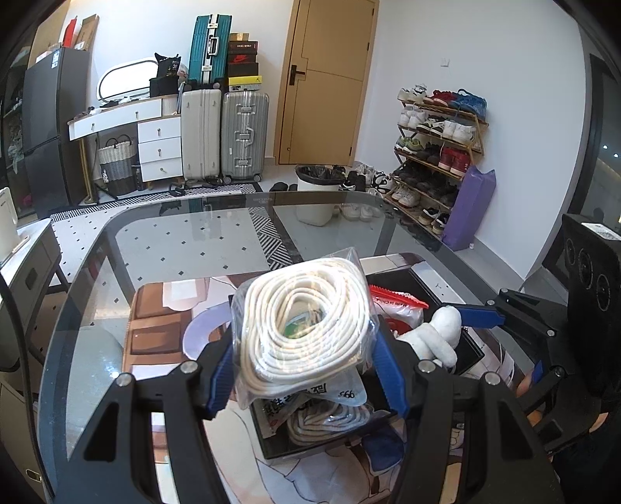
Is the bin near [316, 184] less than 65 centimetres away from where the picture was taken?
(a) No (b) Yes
(a) No
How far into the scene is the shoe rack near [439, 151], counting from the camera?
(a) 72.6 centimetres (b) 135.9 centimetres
(b) 135.9 centimetres
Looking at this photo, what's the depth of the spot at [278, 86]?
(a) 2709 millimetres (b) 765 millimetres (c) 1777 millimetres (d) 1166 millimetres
(c) 1777 millimetres
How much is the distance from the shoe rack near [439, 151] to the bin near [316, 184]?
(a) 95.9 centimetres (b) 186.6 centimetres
(a) 95.9 centimetres
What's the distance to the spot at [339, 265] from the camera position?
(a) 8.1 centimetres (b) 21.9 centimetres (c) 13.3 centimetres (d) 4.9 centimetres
(c) 13.3 centimetres
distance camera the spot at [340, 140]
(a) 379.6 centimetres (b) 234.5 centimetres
(b) 234.5 centimetres
